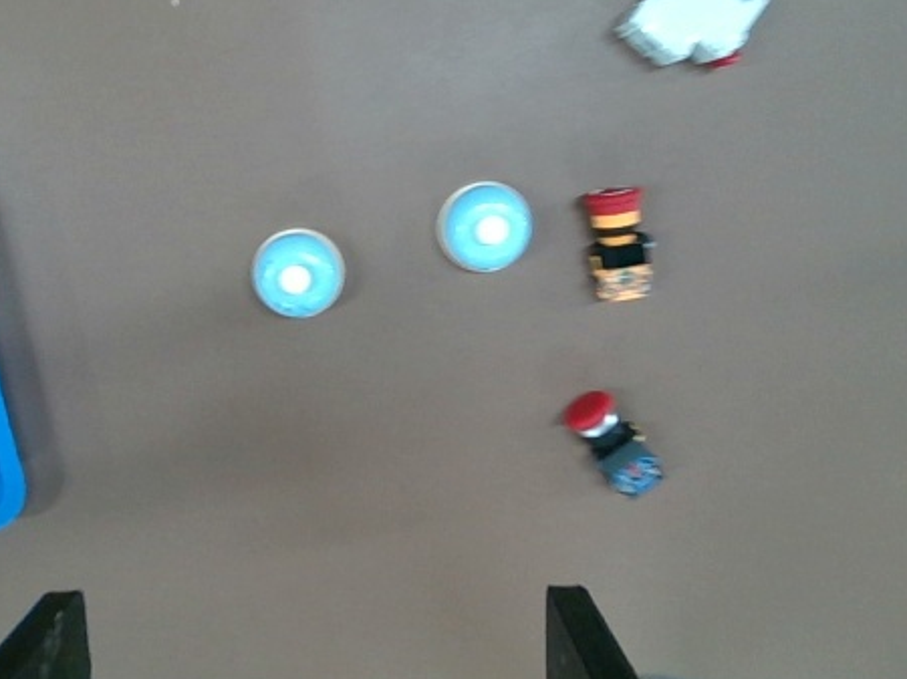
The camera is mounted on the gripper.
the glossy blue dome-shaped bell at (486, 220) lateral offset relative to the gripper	9.5 cm to the right
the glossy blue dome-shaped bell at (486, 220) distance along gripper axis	37.5 cm
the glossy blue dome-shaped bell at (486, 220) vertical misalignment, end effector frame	8.4 cm up
